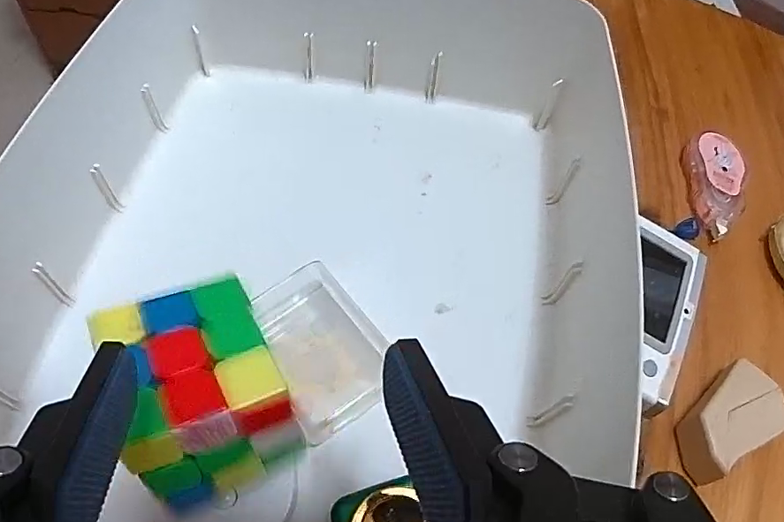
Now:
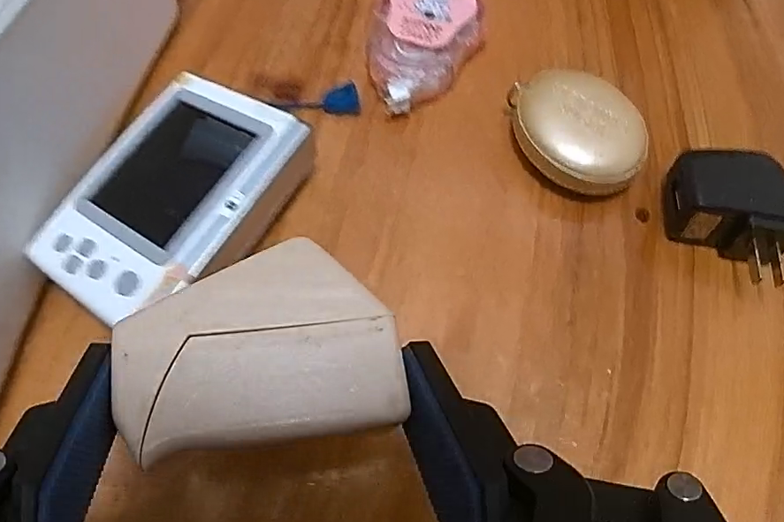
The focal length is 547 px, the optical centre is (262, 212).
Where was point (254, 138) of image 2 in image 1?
[685, 264]
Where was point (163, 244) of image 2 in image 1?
[664, 340]
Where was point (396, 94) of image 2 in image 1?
[721, 229]
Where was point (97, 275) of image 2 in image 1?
hidden
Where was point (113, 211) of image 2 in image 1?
hidden
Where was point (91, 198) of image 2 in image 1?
hidden
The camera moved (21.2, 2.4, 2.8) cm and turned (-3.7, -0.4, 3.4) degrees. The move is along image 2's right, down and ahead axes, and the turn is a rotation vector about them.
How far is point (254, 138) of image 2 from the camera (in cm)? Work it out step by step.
Same point in image 1: (685, 264)
Lens distortion: too large to triangulate
Estimated depth ≈ 18.0 cm
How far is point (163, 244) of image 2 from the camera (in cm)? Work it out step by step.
Same point in image 1: (664, 340)
Lens distortion: too large to triangulate
Estimated depth ≈ 16.4 cm
